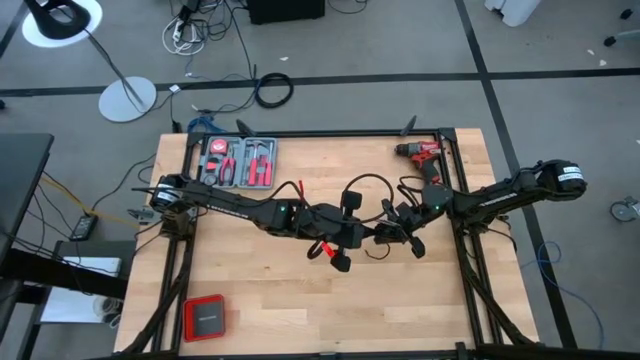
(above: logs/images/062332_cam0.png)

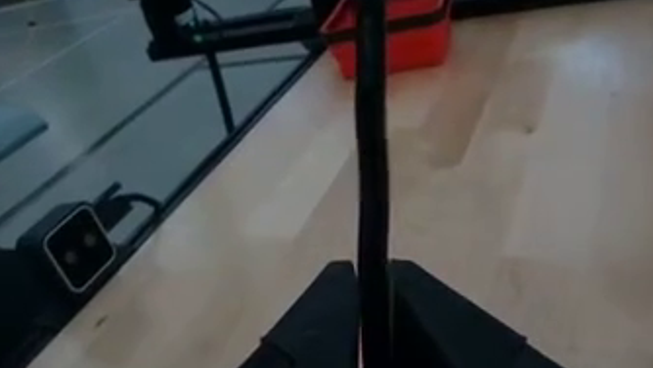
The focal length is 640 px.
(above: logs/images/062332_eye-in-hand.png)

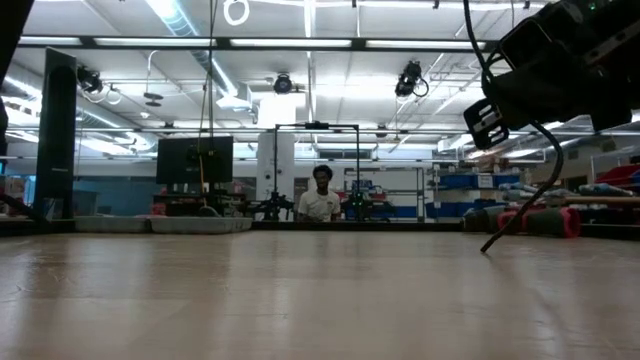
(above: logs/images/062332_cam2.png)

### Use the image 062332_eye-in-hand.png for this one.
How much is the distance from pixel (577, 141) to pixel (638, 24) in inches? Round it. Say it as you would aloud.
eight inches

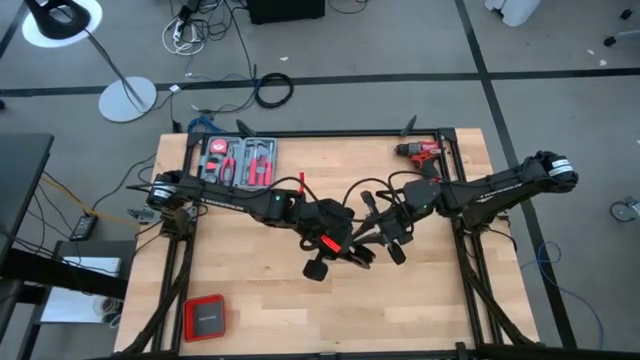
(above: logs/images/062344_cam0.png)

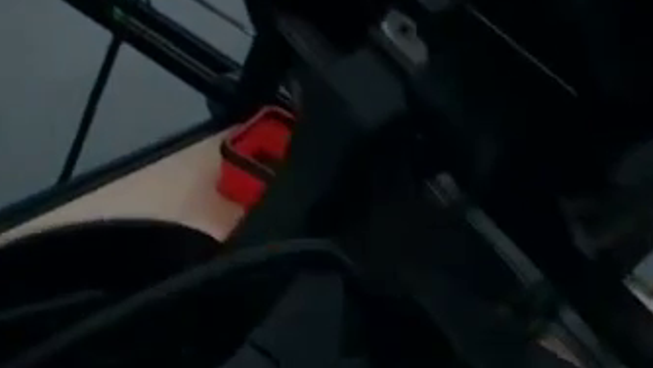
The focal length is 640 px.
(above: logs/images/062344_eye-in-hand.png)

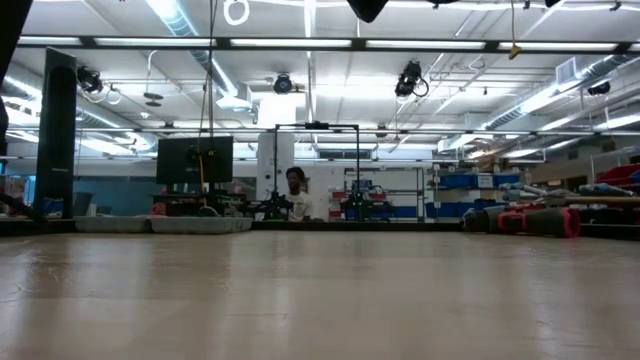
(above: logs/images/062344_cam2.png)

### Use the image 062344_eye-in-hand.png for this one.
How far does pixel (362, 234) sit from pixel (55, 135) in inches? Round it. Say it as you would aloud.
sixty-nine inches

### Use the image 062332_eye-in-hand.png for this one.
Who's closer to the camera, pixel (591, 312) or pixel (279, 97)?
pixel (591, 312)

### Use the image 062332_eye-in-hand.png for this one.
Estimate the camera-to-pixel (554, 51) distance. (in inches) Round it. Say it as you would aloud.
twenty-one inches

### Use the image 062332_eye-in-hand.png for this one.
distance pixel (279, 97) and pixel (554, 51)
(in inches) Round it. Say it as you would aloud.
ten inches

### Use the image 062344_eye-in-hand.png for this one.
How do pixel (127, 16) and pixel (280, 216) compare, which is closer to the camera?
pixel (280, 216)

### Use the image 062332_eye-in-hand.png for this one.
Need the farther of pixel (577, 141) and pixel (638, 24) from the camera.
pixel (638, 24)

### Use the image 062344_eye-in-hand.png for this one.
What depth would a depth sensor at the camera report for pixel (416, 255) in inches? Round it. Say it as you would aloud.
five inches

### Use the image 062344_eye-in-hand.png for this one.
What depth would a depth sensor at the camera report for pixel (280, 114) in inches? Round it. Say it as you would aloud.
twenty-five inches

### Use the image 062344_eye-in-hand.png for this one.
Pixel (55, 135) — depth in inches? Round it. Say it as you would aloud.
sixty-seven inches

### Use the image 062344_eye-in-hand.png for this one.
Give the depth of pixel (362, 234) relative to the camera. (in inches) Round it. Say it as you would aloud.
five inches

